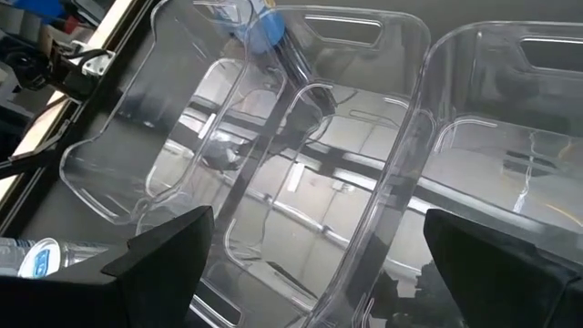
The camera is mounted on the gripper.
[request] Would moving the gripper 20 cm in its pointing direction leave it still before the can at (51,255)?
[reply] no
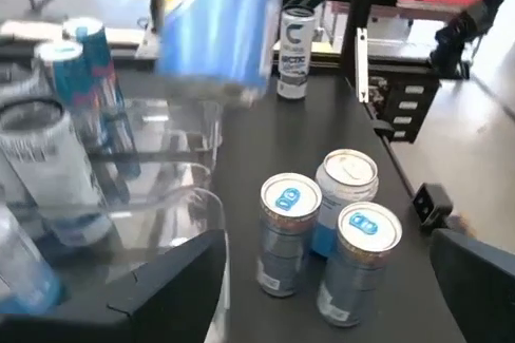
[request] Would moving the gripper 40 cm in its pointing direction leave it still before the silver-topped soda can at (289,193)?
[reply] no
